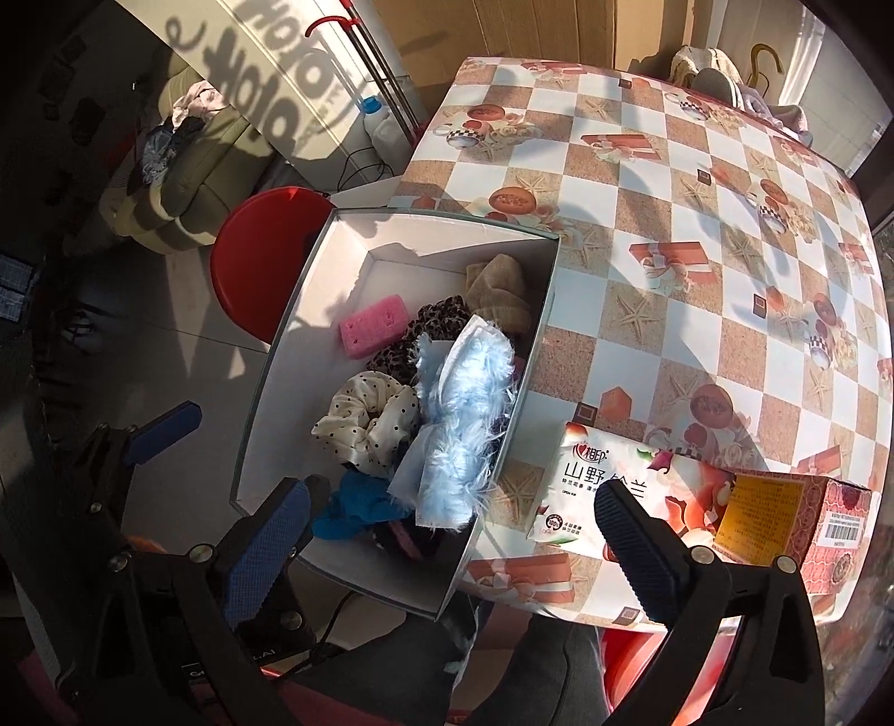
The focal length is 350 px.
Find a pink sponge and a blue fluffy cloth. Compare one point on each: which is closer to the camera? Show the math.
Pink sponge: at (380, 324), depth ≈ 32.8 cm
Blue fluffy cloth: at (467, 394), depth ≈ 21.2 cm
Depths: 21.2 < 32.8
Answer: blue fluffy cloth
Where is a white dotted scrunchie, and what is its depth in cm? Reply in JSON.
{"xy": [383, 414], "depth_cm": 23.6}
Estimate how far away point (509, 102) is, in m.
0.367
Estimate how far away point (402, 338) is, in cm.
30.6
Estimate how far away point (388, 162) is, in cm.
97.1
